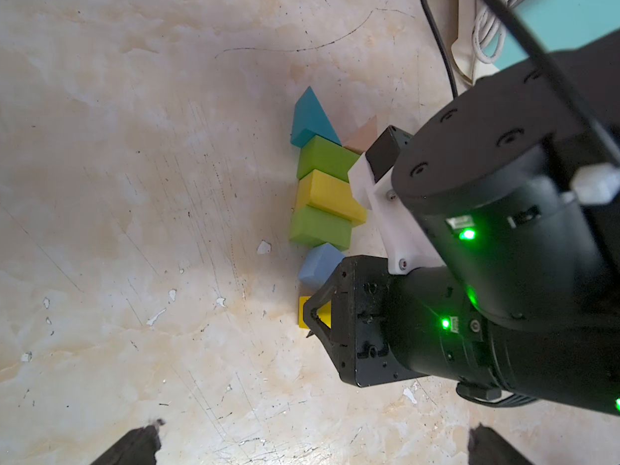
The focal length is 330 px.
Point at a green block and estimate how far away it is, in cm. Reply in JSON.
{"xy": [317, 227], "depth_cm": 28.3}
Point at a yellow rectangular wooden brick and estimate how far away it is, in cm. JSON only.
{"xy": [324, 192], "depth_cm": 28.5}
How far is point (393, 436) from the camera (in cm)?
32.1
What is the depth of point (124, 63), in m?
0.249
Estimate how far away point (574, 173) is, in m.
0.082
